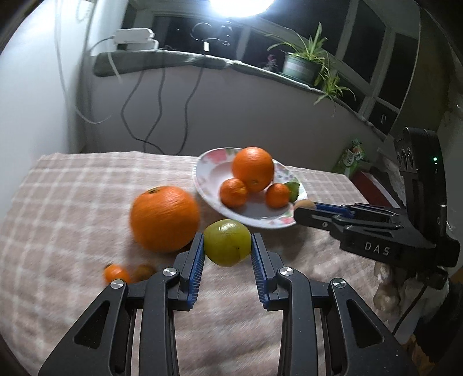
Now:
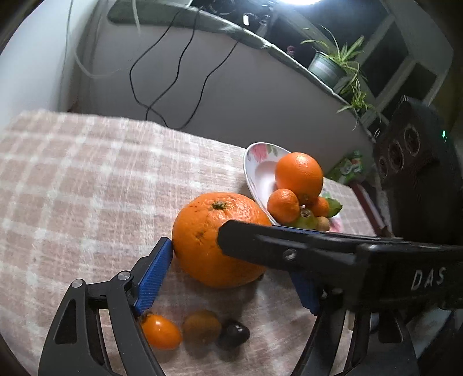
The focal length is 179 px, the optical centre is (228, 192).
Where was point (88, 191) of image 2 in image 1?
[90, 199]
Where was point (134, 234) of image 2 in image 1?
[116, 221]
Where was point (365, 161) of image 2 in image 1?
[366, 147]
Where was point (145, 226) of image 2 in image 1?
[123, 216]
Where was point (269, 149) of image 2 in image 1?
[229, 152]
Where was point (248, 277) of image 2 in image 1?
[170, 235]
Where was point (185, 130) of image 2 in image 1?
[179, 154]
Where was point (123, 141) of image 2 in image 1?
[114, 167]
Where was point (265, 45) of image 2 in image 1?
[228, 63]
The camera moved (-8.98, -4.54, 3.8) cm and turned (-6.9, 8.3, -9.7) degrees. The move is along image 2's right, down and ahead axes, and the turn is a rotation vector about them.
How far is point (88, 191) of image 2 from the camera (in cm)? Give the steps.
Match in image 1: (90, 199)
Lens distortion: too large to triangulate
Depth by eye ≈ 12.3 cm
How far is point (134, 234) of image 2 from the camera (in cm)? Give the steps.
Match in image 1: (116, 221)
Lens distortion: too large to triangulate
Depth by eye ≈ 12.7 cm
